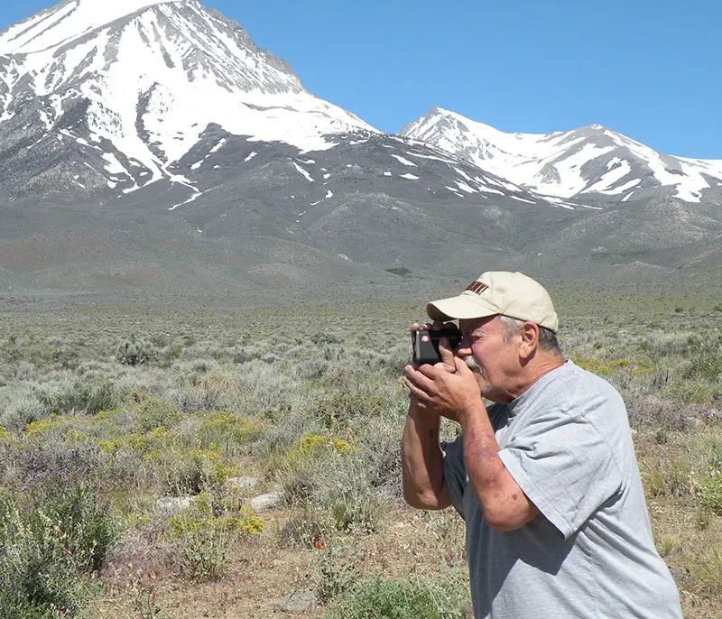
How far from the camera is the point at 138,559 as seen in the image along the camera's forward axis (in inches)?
171

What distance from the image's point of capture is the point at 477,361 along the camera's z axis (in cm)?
205

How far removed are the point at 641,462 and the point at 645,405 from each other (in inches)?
65.3

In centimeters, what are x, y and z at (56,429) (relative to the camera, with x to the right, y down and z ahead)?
(-335, 132, 789)

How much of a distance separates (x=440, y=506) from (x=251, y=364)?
563 inches

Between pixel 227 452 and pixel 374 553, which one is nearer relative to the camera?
pixel 374 553

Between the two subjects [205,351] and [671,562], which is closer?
[671,562]

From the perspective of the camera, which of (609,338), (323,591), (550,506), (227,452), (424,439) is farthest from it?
(609,338)

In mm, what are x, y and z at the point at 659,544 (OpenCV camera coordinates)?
(1795, 1415, 4316)

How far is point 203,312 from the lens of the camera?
5056 cm

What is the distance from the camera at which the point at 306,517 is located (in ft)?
15.6

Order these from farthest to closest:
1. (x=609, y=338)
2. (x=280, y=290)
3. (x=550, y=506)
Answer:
(x=280, y=290) → (x=609, y=338) → (x=550, y=506)

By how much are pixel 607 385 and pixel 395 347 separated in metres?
17.9

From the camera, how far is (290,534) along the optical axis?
4.74 meters

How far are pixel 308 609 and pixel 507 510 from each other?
2.39 metres

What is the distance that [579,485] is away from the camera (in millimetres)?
1768

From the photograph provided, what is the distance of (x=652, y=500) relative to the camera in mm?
5055

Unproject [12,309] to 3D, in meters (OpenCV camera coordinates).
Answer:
(-26.11, -0.03, 53.69)

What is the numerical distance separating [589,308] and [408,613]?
4345cm

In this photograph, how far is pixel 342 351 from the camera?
18.5 metres

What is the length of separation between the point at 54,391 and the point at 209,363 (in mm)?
5473

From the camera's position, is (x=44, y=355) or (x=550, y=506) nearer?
(x=550, y=506)

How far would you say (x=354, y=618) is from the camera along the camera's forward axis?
3.34 metres
